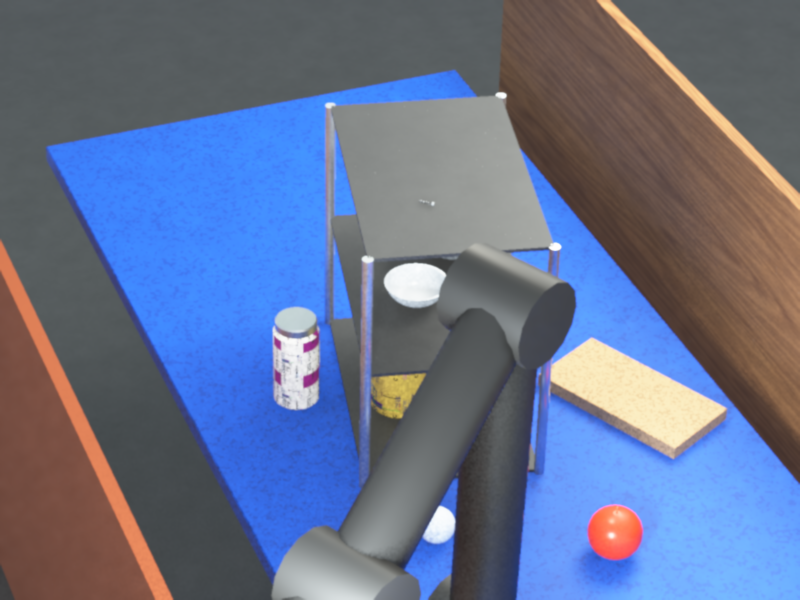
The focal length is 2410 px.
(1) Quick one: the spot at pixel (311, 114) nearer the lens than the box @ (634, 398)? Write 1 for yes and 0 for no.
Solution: 0
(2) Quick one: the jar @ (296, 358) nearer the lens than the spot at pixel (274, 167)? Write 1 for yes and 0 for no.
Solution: 1
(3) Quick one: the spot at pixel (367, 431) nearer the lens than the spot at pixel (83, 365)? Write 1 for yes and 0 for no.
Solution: 1
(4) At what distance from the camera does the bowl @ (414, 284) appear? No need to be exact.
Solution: About 3.4 metres from the camera.
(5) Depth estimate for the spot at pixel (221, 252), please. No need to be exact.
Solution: Maybe 3.8 metres.
